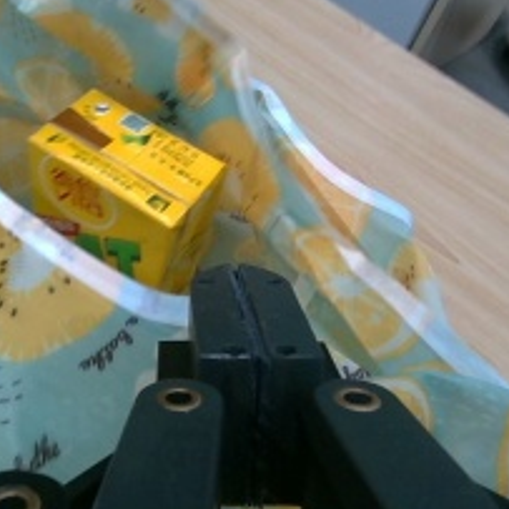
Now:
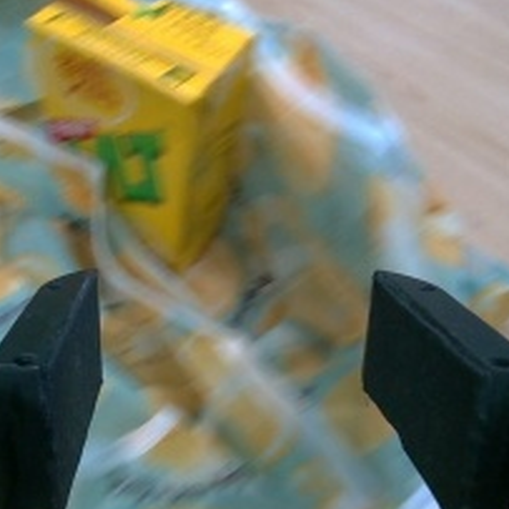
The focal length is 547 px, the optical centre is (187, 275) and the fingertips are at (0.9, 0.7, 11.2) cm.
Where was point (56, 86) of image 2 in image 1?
[50, 191]
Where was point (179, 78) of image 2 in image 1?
[159, 205]
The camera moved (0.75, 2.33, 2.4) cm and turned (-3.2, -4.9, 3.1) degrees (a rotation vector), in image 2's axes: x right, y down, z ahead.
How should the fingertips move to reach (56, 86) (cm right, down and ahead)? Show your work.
Same point in image 1: (50, 191)
Lens distortion: small
Without the rotation = (50, 191) rotated by (3.2, 4.9, -3.1) degrees = (93, 167)
Parallax in y = 167 − 86 = 81 px
Pixels from centre = 167 − 275 = -108 px
Depth = (focal length × move down − pixels from centre × move ahead) ÷ parallax = (547 × 2.33 − (-108) × 2.4) ÷ 81 = (1274.51 − (-259.2)) ÷ 81 = 1533.71 ÷ 81 = 18.9 cm
Right of the camera = (x − centre x) × depth ÷ focal length = (56 − 187) × 18.9 ÷ 547 = -4.5 cm
Down from the camera = (y − centre y) × depth ÷ focal length = (86 − 275) × 18.9 ÷ 547 = -6.5 cm
Offset = (right, down, depth) − fingertips = (-4.5, -6.5, 18.9) − (0.9, 0.7, 11.2) = (-5.4, -7.2, 7.7) cm
Between the fingers? no
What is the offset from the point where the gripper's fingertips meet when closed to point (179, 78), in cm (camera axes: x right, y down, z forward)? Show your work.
Same point in image 1: (159, 205)
Lens distortion: small
Without the rotation = (159, 205) rotated by (3.2, 4.9, -3.1) degrees = (201, 174)
Parallax in y = 174 − 78 = 96 px
Pixels from centre = 174 − 275 = -101 px
Depth = (focal length × move down − pixels from centre × move ahead) ÷ parallax = (547 × 2.33 − (-101) × 2.4) ÷ 96 = (1274.51 − (-242.4)) ÷ 96 = 1516.91 ÷ 96 = 15.8 cm
Right of the camera = (x − centre x) × depth ÷ focal length = (179 − 187) × 15.8 ÷ 547 = -0.2 cm
Down from the camera = (y − centre y) × depth ÷ focal length = (78 − 275) × 15.8 ÷ 547 = -5.7 cm
Offset = (right, down, depth) − fingertips = (-0.2, -5.7, 15.8) − (0.9, 0.7, 11.2) = (-1.1, -6.4, 4.6) cm
Between the fingers? no
